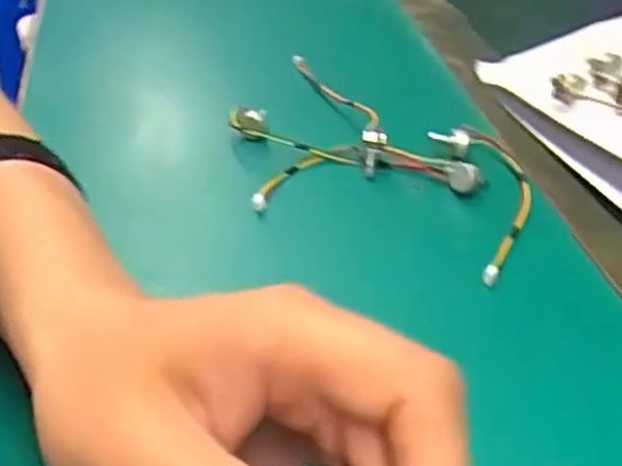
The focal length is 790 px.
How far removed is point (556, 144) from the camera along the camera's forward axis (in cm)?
48.2

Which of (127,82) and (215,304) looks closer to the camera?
(215,304)

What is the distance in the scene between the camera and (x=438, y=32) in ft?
2.296

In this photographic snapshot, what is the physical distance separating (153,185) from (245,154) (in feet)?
0.472

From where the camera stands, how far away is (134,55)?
886 millimetres

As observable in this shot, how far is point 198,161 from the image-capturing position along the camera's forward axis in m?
0.907

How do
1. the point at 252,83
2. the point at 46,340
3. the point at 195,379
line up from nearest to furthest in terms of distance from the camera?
the point at 195,379, the point at 46,340, the point at 252,83

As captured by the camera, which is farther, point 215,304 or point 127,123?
point 127,123

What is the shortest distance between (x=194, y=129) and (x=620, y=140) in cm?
54.4

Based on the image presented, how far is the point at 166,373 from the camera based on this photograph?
194mm

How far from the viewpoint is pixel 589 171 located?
0.449 metres

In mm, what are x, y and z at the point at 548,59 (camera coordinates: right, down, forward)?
(181, -132, 596)

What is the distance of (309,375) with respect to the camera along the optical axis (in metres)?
0.180

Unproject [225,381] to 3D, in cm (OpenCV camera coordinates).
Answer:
(-2.0, 3.5, 18.9)

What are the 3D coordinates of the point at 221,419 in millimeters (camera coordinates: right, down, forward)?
(-22, 46, 196)

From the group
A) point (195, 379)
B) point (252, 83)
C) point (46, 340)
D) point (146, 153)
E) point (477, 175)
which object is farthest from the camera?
point (146, 153)

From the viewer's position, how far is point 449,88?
0.605 m

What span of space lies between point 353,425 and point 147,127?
768 mm

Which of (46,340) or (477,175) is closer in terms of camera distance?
(46,340)

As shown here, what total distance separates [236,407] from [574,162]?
0.328 meters

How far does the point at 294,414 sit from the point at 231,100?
0.706m

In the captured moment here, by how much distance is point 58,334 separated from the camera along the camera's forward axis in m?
0.222

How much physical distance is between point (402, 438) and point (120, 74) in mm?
794
